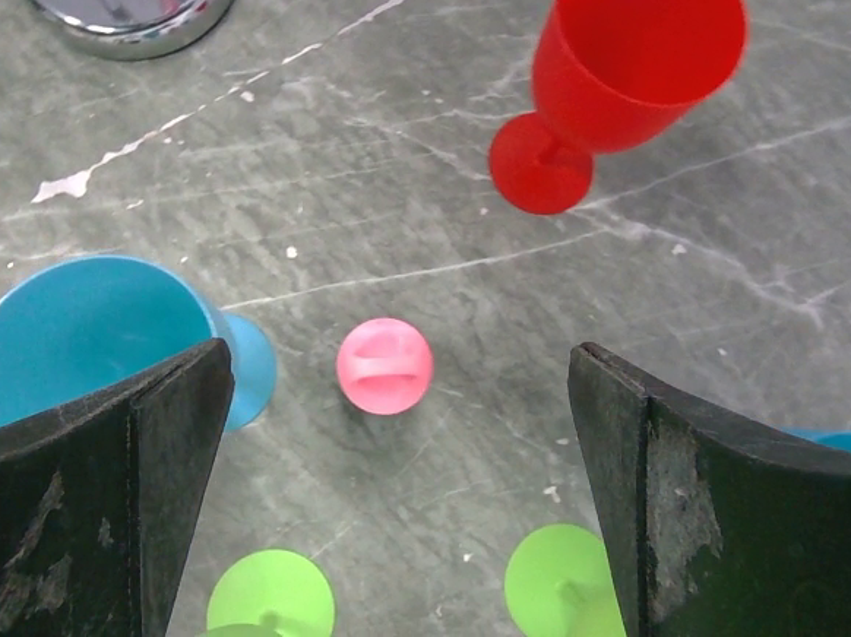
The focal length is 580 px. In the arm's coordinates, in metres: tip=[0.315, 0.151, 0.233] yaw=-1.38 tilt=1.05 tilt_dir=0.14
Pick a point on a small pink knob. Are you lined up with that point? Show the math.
Small pink knob: at (383, 360)
Where the gripper would land if lowered vertically: (394, 358)
Error right in the image ≈ -0.004 m
Error up in the image ≈ -0.001 m
Image right, in the arm's axes = (cos(yaw), sin(yaw)) = (cos(-1.38), sin(-1.38)) = (0.190, -0.982)
Image up, in the arm's axes = (-sin(yaw), cos(yaw)) = (0.982, 0.190)
Move = error right × image right + error up × image up = -0.004 × (0.190, -0.982) + (-0.001) × (0.982, 0.190) = (-0.002, 0.004) m
Target = tip + move = (0.315, 0.151) + (-0.002, 0.004) = (0.313, 0.155) m
Distance to move = √((-0.002)² + 0.004²) = 0.004 m
Lined up (within 0.02 m)? 0.004 < 0.02, so yes
